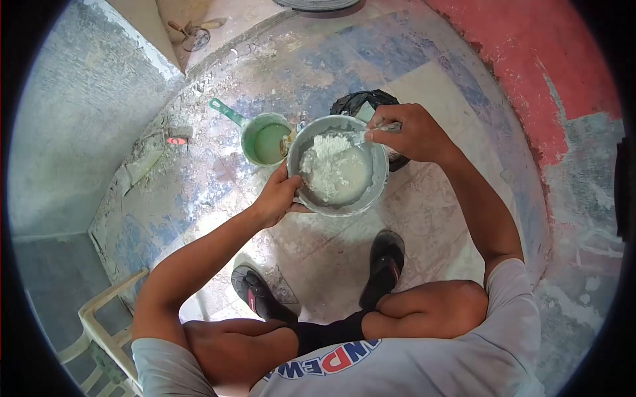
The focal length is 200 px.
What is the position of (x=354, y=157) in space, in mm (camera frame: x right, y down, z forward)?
(78, -73, 451)

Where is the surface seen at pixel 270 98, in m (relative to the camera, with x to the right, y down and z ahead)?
(-0.162, -0.295, 0.598)

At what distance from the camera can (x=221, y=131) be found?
0.598m

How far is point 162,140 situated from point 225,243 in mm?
595

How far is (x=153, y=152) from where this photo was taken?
583mm

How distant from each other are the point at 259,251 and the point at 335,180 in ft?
1.127

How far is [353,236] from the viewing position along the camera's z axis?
0.600 metres

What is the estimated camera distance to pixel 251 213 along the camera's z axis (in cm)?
32.7

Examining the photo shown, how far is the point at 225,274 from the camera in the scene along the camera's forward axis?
59.6 centimetres

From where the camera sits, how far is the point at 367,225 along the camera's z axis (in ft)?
1.976

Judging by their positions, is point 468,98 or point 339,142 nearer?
point 339,142

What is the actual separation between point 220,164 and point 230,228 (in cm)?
36.5

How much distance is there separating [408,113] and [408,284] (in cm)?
58.9

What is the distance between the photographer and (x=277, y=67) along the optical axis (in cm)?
59.7

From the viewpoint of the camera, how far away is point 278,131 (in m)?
0.545

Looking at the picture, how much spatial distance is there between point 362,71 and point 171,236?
0.903m

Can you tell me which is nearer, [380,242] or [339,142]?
[339,142]

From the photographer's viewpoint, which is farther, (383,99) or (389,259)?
(389,259)

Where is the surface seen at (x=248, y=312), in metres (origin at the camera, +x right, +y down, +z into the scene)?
(-0.254, 0.433, 0.593)

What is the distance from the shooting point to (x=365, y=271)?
1.968ft

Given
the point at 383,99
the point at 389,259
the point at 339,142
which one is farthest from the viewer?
the point at 389,259

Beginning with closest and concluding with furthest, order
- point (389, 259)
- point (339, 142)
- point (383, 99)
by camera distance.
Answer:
point (339, 142)
point (383, 99)
point (389, 259)

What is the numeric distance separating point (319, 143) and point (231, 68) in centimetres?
54.9
